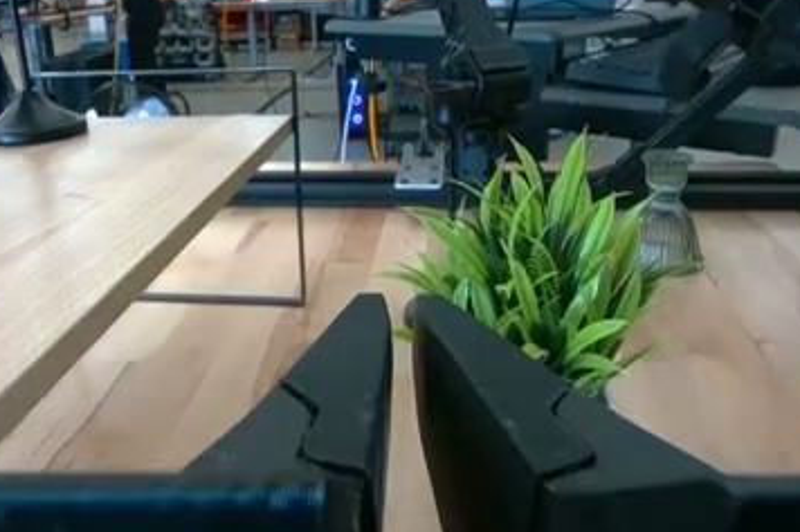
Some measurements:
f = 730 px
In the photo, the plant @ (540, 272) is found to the right of the gripper.
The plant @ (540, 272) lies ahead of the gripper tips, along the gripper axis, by 6.5 in.
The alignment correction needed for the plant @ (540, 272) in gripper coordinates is 2.8 in right and 2.8 in down.
